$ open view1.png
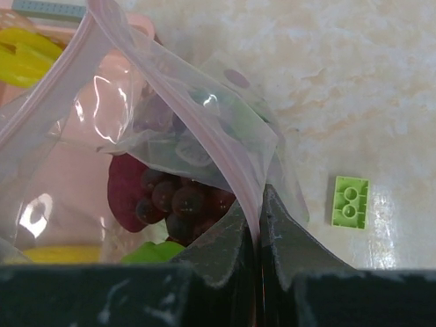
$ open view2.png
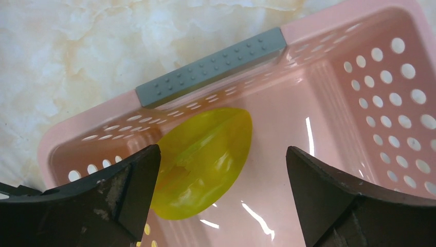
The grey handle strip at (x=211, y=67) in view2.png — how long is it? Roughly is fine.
78 millimeters end to end.
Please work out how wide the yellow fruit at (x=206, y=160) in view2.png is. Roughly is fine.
That'd be about 55 millimeters.
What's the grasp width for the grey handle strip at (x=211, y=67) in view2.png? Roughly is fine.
About 13 millimeters, judging by the image.
